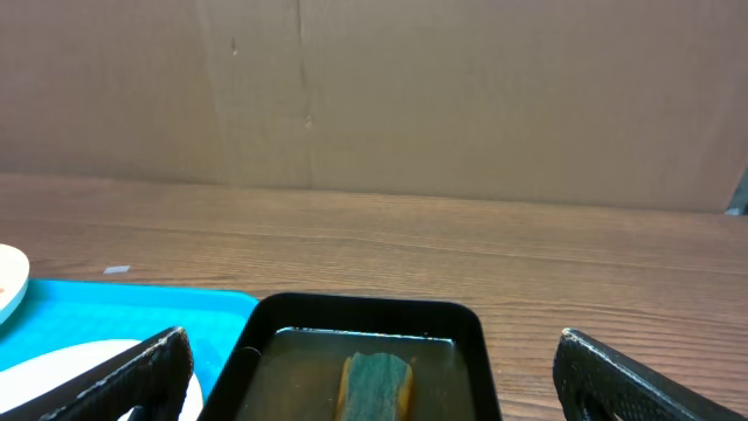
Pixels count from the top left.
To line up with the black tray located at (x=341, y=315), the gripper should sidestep left.
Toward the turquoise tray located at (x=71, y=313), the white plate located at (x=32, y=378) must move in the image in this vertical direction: up.
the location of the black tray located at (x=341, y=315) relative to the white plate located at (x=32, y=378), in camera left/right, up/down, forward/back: 23 cm to the right, 3 cm up and 5 cm forward
